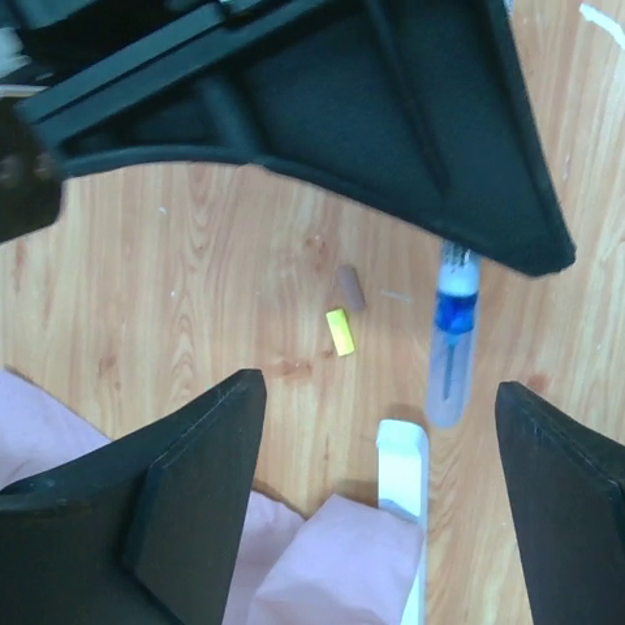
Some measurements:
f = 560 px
<question>From fingertips to the cloth at column 326, row 567, what's the distance in centimeters? Format: JSON</question>
<answer>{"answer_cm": 25.5}</answer>
